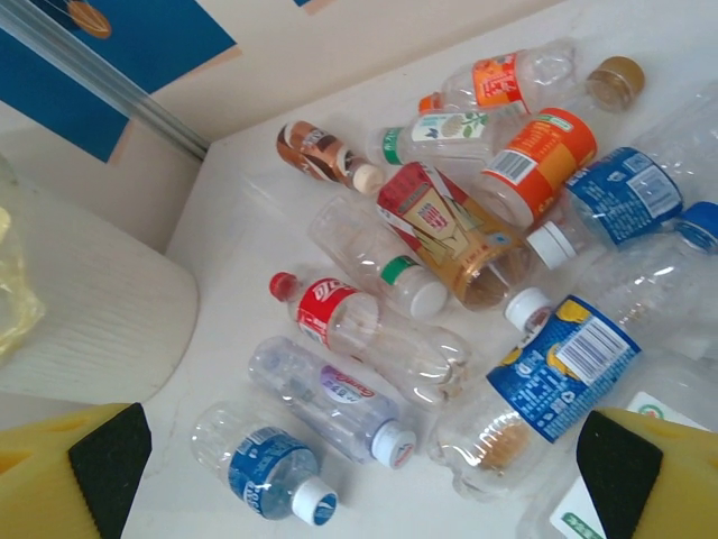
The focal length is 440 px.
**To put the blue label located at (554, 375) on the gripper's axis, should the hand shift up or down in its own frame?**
You'd move down.

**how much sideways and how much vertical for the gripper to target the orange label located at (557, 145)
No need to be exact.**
15cm to the right and 1cm up, roughly.

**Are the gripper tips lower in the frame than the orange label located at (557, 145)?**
Yes.

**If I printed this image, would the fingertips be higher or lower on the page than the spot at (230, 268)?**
The fingertips are lower in the image.

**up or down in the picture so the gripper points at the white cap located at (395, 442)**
Down, in the image.

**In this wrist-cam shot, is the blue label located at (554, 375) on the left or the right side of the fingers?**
Should be right.

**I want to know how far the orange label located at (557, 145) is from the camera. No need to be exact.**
It's roughly 33cm from the lens.

